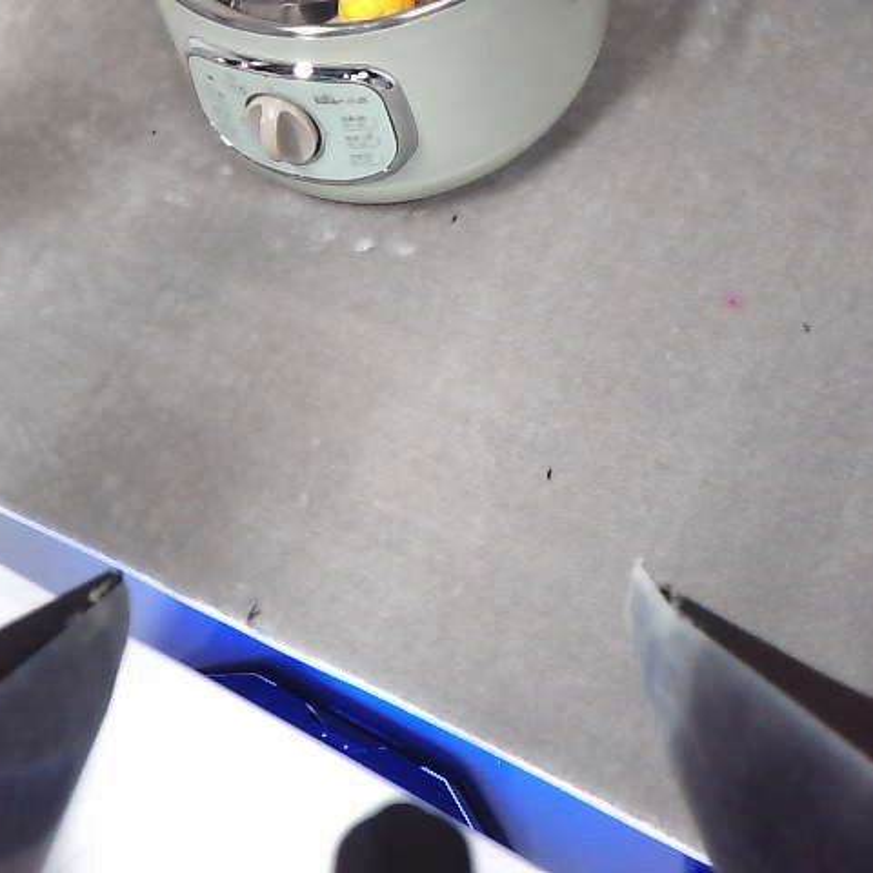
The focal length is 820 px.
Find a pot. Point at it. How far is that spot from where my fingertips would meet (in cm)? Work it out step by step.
Where the fingertips would meet: pixel (399, 630), depth ≈ 12.3 cm
Pot: pixel (397, 82), depth ≈ 37.6 cm
Ahead = object depth - fingertip depth = 37.6 - 12.3 = 25.3 cm
Right of the fingertips ≈ 0.1 cm
Down from the fingertips ≈ -19.0 cm
Distance = sqrt(ahead^2 + right^2 + down^2) = sqrt(25.3^2 + 0.1^2 + (-19.0)^2) = 31.6 cm
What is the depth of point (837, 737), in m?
0.08
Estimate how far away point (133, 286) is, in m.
0.49
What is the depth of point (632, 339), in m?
0.42
